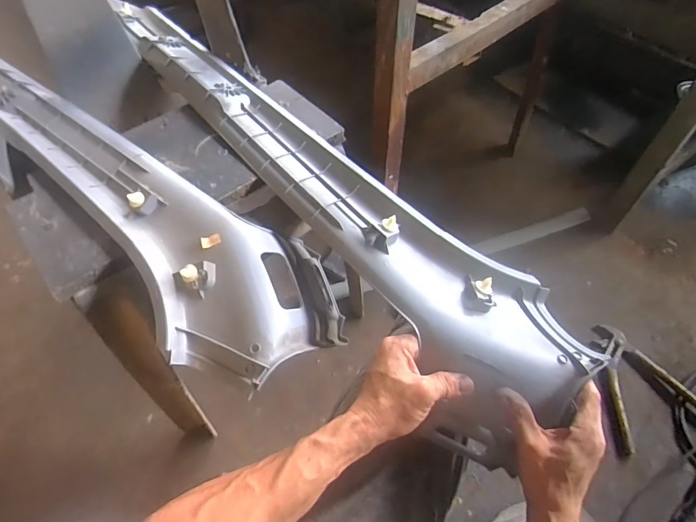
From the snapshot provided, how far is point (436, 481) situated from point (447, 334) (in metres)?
0.166

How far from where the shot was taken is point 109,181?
495mm

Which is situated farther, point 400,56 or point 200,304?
point 400,56

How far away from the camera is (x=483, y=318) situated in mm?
425

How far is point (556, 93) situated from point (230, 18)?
3.808 ft

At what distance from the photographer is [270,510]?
333mm

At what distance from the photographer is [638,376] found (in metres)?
0.791

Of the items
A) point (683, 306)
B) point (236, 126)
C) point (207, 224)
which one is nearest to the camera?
point (207, 224)

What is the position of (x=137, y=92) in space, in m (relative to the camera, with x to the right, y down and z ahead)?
(-0.324, -0.259, 0.636)

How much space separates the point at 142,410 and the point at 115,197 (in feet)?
1.484

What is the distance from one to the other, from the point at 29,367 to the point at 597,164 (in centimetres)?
128.2

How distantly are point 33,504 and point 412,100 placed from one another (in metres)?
1.347

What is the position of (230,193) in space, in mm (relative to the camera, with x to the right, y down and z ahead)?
(-141, -81, 504)

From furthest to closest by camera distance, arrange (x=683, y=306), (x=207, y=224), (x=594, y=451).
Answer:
1. (x=683, y=306)
2. (x=207, y=224)
3. (x=594, y=451)

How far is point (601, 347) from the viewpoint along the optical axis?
2.681 feet

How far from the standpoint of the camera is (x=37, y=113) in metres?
0.558

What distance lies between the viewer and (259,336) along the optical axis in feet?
1.352

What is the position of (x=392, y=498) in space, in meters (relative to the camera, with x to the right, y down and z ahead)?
(0.044, 0.240, 0.428)

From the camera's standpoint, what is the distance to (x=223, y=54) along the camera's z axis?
63.9cm

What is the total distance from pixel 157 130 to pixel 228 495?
1.491 ft

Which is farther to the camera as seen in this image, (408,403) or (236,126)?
(236,126)

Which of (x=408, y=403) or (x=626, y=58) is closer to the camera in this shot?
(x=408, y=403)

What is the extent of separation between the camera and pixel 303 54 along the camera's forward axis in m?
1.481
